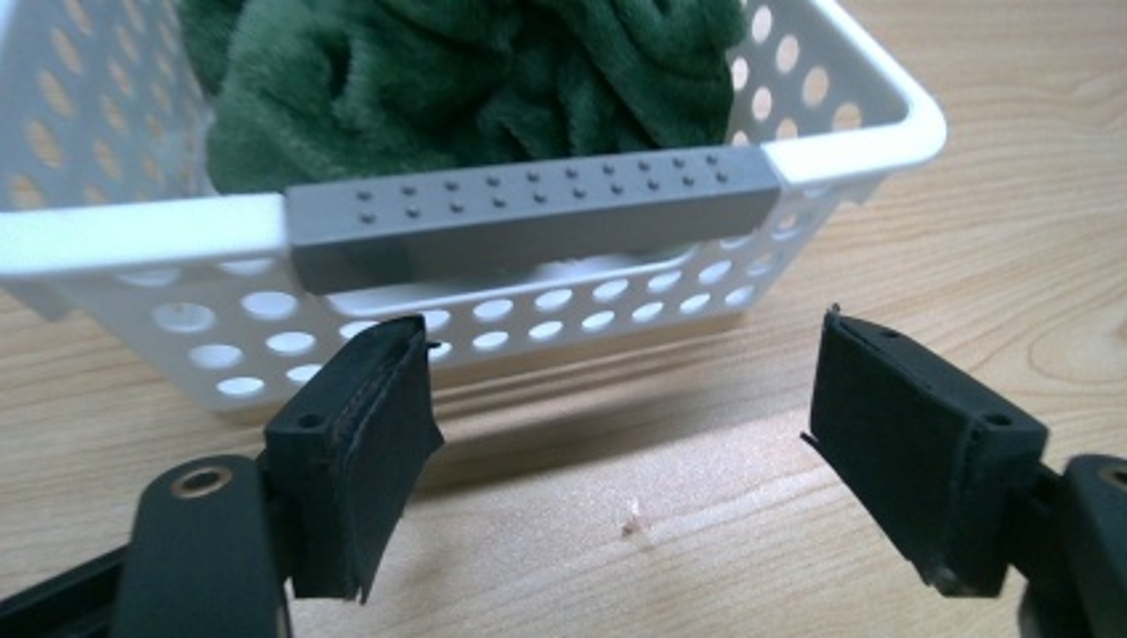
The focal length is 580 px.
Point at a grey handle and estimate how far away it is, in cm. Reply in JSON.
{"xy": [532, 211], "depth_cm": 8.8}
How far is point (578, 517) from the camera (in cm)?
13.8
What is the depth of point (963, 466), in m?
0.069
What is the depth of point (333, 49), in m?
0.142
